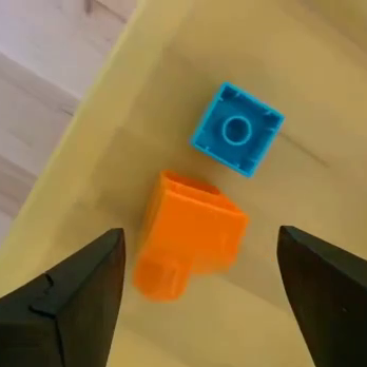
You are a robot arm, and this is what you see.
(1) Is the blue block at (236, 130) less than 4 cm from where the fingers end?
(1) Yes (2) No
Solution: 2
